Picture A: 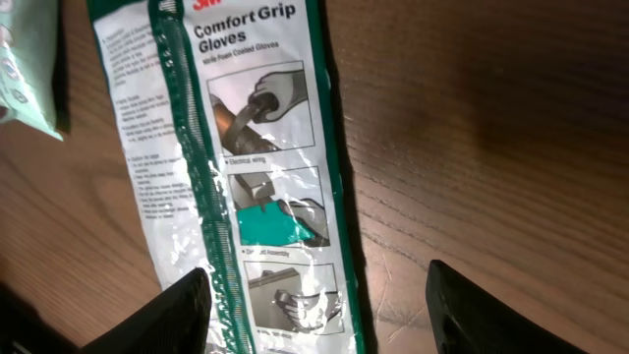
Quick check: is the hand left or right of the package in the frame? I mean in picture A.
right
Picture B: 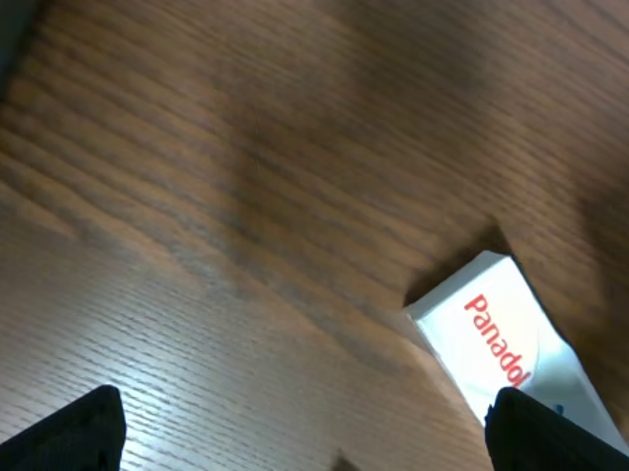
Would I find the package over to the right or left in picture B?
right
